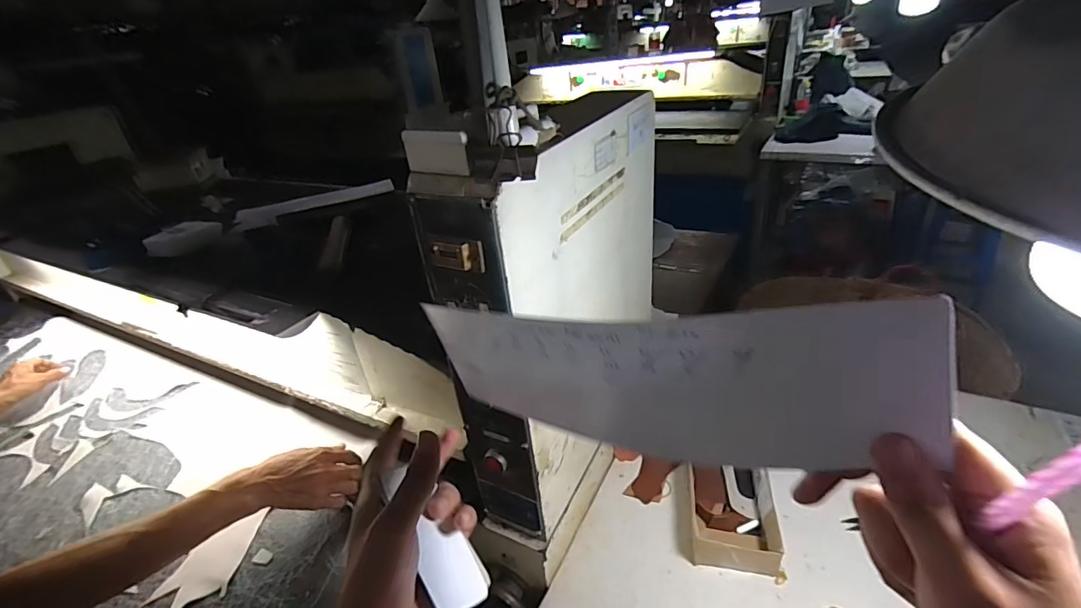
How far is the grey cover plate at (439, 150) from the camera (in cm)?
41.8
